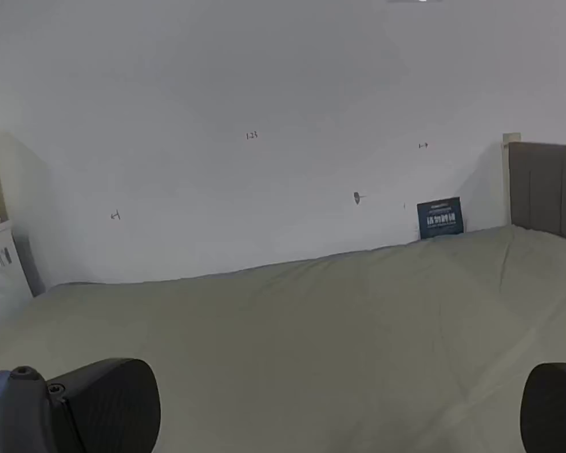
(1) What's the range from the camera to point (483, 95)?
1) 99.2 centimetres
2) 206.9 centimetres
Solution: 1) 99.2 centimetres
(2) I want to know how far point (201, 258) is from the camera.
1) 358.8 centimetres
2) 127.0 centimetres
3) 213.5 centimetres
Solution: 2) 127.0 centimetres
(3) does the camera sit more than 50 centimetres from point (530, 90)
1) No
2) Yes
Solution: 2) Yes
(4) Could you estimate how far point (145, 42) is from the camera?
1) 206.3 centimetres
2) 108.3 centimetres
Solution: 2) 108.3 centimetres
